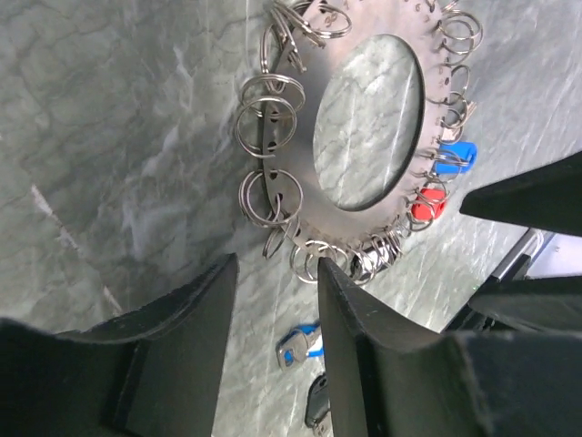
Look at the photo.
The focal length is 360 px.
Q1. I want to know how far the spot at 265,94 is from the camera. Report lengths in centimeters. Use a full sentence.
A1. Along the camera's viewing axis, the spot at 265,94 is 13.5cm out.

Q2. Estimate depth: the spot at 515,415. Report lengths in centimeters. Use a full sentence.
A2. From where the picture was taken, the spot at 515,415 is about 2.9cm away.

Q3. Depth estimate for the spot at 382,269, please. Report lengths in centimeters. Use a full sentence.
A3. The camera sees the spot at 382,269 at a depth of 24.1cm.

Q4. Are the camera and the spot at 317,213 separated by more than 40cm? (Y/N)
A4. N

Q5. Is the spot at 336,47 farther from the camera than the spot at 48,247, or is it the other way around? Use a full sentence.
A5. For the spot at 336,47 versus the spot at 48,247, the deeper object is the spot at 336,47.

